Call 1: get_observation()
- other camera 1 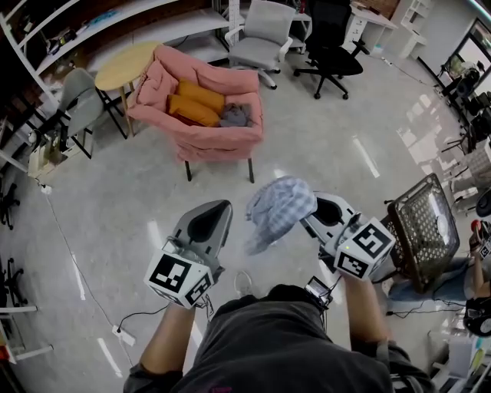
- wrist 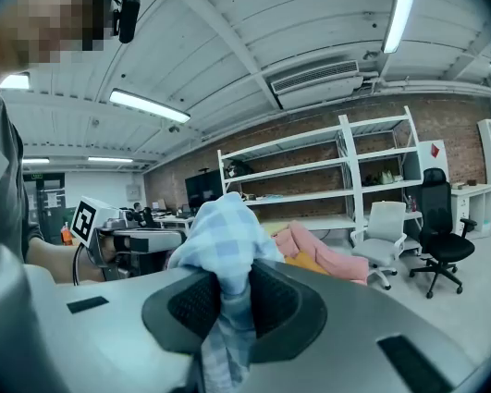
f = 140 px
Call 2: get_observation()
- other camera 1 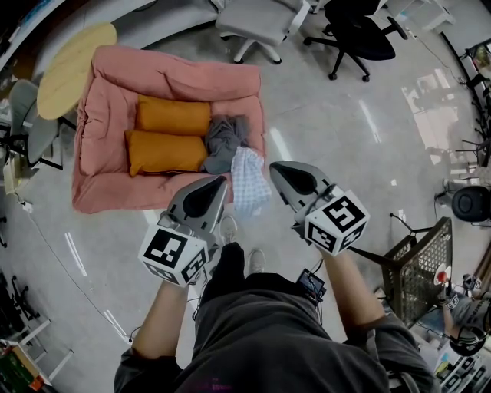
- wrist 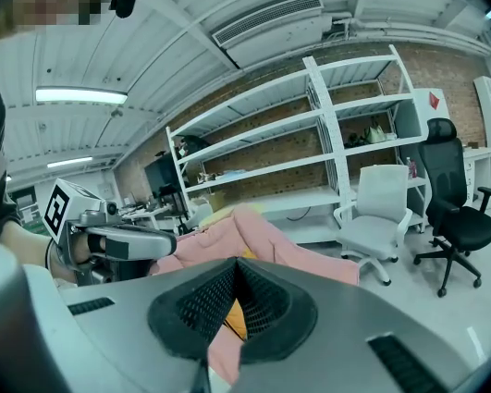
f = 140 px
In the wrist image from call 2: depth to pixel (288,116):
177 cm
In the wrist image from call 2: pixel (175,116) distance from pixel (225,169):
163 cm
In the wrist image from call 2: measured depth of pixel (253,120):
194 cm
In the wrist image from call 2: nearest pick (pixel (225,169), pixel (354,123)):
Pixel (354,123)
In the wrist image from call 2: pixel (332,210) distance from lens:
181 cm
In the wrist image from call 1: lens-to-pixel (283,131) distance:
248 cm
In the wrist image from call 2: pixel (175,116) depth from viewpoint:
243 cm
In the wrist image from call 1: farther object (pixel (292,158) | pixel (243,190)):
Pixel (243,190)
